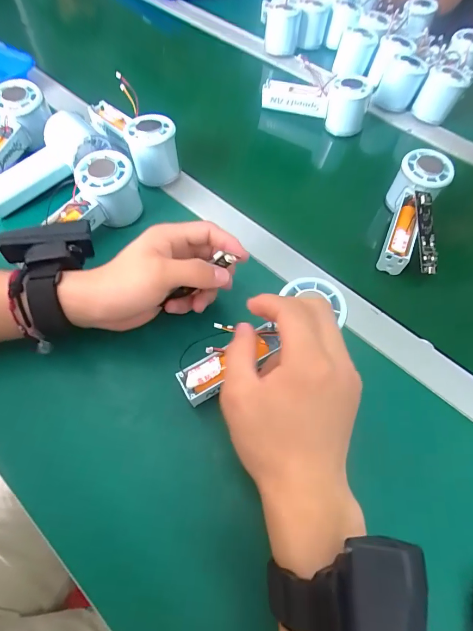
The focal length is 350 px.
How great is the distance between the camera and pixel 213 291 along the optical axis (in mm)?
310

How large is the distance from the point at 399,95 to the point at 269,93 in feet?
0.65

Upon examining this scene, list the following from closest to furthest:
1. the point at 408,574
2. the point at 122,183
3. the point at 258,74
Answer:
the point at 408,574, the point at 122,183, the point at 258,74

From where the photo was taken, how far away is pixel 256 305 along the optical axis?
243 mm

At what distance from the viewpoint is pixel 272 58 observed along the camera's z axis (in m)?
0.62

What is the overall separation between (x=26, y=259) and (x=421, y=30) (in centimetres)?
82.5

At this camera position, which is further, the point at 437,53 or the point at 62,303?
the point at 437,53

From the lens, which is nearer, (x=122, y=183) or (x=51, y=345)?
(x=51, y=345)

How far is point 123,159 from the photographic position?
1.188ft

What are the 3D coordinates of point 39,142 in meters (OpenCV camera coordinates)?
(-0.235, -0.206, 0.420)

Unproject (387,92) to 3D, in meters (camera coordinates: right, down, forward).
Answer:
(0.227, -0.334, 0.528)

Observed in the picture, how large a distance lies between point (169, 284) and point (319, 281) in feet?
0.41

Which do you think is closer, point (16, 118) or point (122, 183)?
point (122, 183)

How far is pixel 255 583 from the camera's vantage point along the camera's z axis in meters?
0.26

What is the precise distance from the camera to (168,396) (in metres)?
0.31

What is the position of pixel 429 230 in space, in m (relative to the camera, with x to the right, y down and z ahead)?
(0.214, -0.094, 0.390)

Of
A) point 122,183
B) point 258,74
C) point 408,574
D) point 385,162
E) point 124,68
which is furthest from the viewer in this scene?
point 124,68

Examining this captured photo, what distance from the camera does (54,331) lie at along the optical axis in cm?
30.8

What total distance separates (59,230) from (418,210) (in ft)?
1.19

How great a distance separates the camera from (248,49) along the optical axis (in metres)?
0.64

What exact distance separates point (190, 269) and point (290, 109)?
41.4 cm

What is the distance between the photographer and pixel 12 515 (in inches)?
15.86

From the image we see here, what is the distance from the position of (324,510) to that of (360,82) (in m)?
0.52
